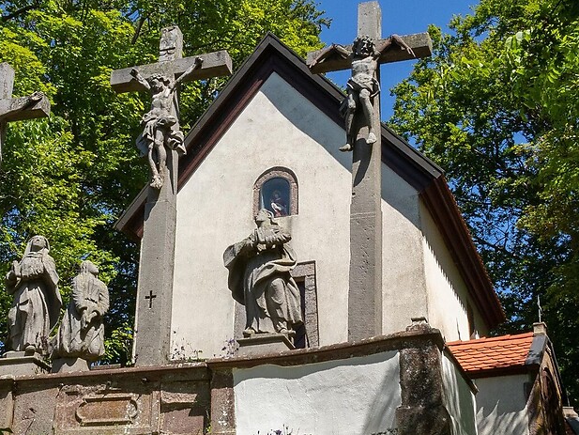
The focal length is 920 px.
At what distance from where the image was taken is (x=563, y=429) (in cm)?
1654

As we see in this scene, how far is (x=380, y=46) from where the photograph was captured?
11.0 meters

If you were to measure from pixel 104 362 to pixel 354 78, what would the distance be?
13287 millimetres

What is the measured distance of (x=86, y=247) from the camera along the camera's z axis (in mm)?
18443

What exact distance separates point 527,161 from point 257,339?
14.8m

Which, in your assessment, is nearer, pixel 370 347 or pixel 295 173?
pixel 370 347

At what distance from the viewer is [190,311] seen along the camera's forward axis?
1564cm

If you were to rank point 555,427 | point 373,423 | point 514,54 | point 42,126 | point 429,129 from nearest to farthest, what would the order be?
point 373,423 → point 514,54 → point 555,427 → point 42,126 → point 429,129

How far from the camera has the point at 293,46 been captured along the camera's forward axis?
25.0 metres

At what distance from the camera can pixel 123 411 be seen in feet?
28.5

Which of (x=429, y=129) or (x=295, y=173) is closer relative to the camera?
(x=295, y=173)

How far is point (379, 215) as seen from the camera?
33.5 feet

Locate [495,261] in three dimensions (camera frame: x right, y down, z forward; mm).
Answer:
(5854, 1258, 26618)

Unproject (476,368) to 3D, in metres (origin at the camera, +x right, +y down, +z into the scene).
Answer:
(2.82, 2.28, 14.10)

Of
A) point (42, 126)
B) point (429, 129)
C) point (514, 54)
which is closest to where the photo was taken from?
point (514, 54)

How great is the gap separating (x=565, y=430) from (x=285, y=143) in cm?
727

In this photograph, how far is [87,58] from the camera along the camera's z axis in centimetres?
2138

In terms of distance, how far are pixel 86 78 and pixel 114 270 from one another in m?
4.78

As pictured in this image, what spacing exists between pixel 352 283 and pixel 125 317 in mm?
14228

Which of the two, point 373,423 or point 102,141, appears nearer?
point 373,423

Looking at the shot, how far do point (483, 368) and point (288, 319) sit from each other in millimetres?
5919

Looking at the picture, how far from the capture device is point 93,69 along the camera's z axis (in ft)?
70.0

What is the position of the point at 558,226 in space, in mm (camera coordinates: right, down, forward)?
(5505, 191, 19141)
